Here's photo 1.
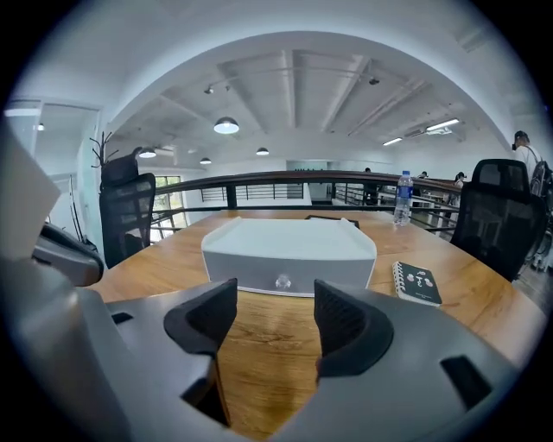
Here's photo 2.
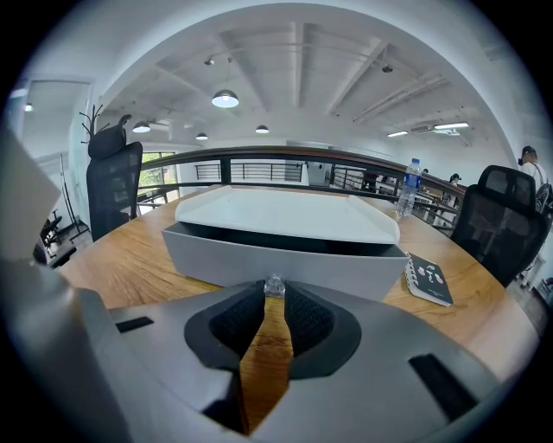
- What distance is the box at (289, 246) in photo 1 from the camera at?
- 0.6 ft
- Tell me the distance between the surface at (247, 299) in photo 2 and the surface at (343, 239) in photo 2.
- 0.3 ft
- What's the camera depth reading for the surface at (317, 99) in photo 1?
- 10.5 ft
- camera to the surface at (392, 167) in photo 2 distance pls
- 2.1 ft
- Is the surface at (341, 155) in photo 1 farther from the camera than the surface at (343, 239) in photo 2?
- yes
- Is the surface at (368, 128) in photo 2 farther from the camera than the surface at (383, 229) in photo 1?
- yes
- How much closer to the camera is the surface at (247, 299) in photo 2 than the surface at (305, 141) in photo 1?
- 16.8 ft
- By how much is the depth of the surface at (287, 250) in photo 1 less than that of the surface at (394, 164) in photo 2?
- 1.5 ft
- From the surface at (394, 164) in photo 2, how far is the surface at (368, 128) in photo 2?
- 19.3 ft
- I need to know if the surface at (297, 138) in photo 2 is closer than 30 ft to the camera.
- yes
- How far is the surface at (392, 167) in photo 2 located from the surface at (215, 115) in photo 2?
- 22.3 ft
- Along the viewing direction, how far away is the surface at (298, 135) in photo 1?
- 16.8 ft
